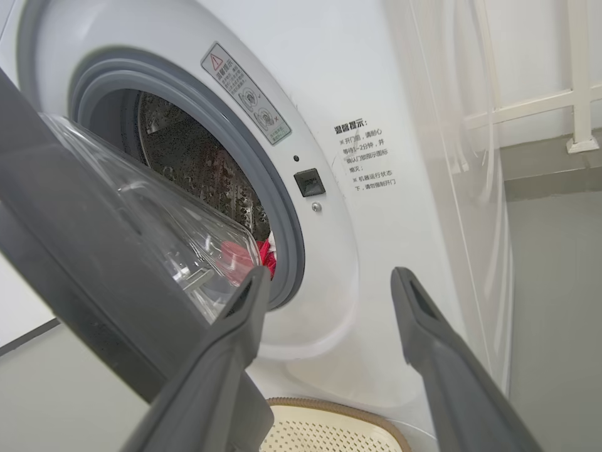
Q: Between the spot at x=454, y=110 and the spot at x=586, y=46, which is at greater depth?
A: The spot at x=586, y=46
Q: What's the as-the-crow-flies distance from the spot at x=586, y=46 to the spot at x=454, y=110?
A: 0.791 meters
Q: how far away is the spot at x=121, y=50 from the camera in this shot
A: 0.264 meters
